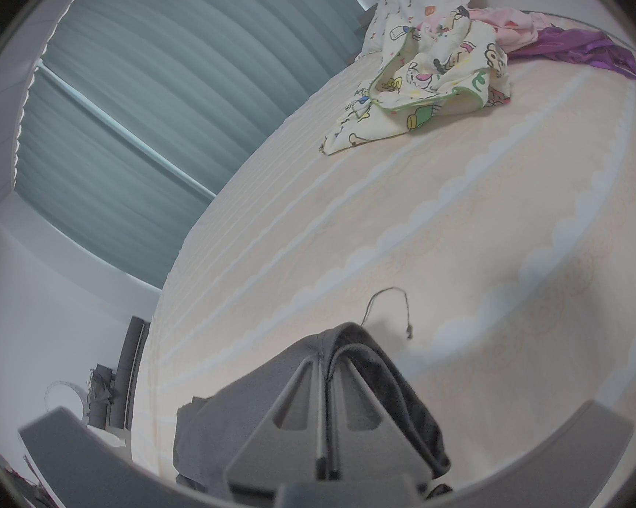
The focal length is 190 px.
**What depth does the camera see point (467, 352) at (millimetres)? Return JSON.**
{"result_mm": 71}

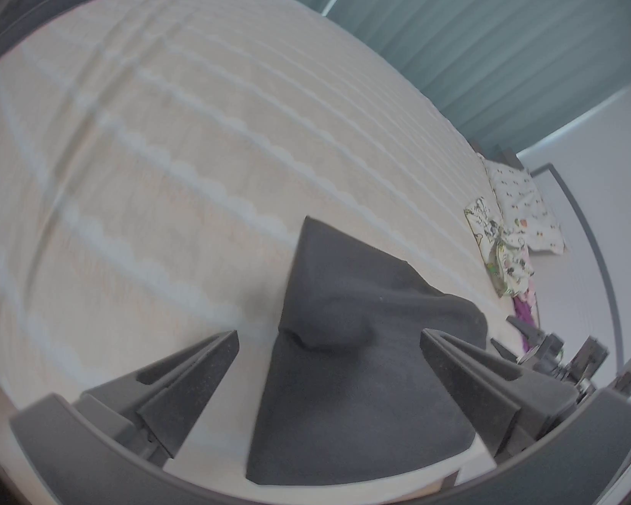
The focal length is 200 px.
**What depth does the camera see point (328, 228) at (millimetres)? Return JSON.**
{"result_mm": 173}

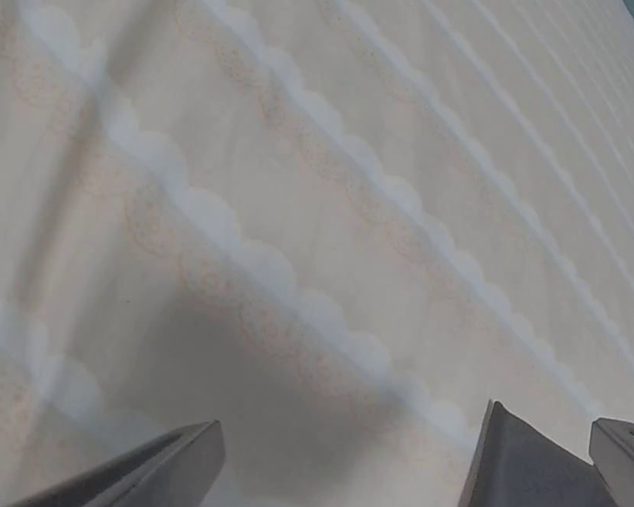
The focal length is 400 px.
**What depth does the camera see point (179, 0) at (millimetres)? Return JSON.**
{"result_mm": 162}

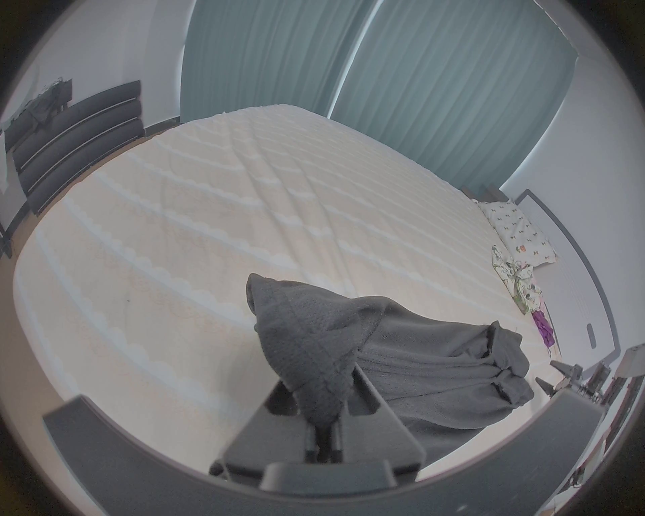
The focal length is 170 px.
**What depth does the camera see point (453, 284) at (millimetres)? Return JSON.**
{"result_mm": 306}

